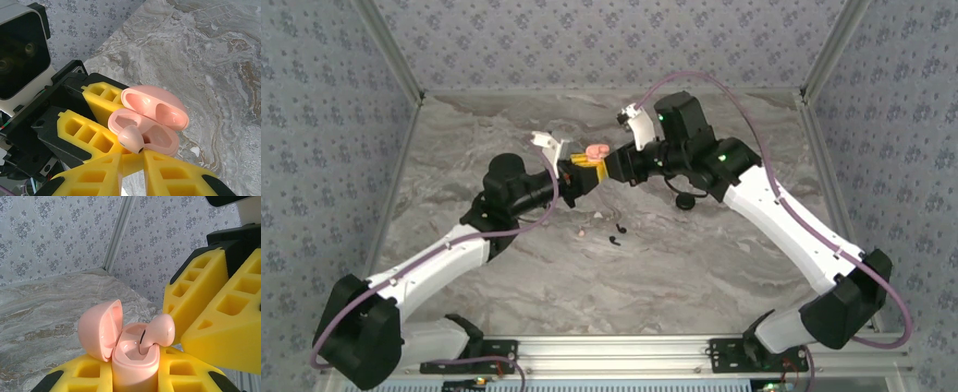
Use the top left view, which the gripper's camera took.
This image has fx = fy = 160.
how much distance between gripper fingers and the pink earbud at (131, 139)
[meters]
About 0.014 m

